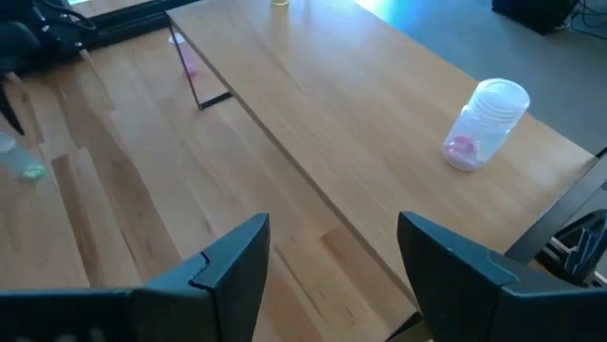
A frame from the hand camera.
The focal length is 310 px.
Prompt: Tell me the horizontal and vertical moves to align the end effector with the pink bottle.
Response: You point straight at the pink bottle after moving 10.3 cm right and 1.4 cm up.

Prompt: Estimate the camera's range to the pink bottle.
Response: The z-distance from the camera to the pink bottle is 20.1 cm.

